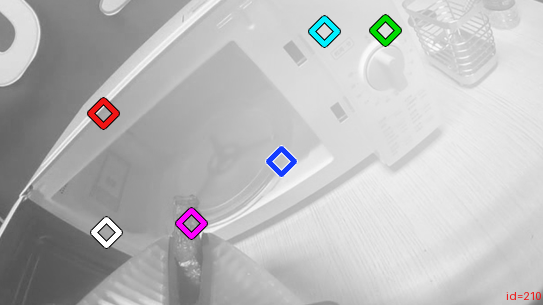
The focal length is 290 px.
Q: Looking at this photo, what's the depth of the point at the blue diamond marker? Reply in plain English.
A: The depth is 33.1 cm.
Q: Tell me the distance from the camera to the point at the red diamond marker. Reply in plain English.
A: The depth is 18.3 cm.
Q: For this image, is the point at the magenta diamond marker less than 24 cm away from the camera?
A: yes
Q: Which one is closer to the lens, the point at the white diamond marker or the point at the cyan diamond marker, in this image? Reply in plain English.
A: The point at the cyan diamond marker is closer.
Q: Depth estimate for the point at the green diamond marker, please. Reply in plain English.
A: Estimated at 18.5 cm.
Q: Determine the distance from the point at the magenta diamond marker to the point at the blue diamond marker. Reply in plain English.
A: Just about 20.6 cm.
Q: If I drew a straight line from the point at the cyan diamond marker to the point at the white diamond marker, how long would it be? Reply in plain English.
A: Straight line: 30.8 cm.
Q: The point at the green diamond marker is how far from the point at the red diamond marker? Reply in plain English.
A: About 21.9 cm.
